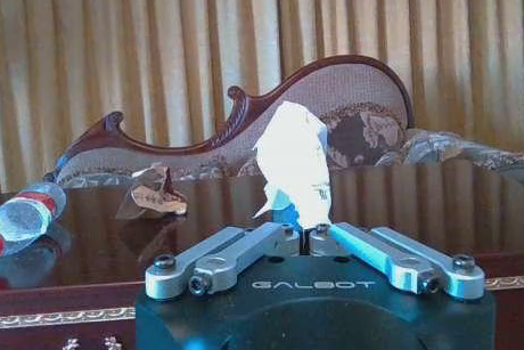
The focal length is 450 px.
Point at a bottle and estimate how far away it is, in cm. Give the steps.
Position in the image: (11, 226)
Opposite edges: (2, 204), (29, 244)
Apparent size = sqrt((29 - 2)^2 + (244 - 204)^2) = 48 px
Real size: about 6.0 cm
Distance = focal length * real size / apparent size = 450 * 6.0 / 48 = 56.2 cm
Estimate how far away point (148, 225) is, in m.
0.622
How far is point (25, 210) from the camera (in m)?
0.561
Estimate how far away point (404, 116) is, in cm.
206.1
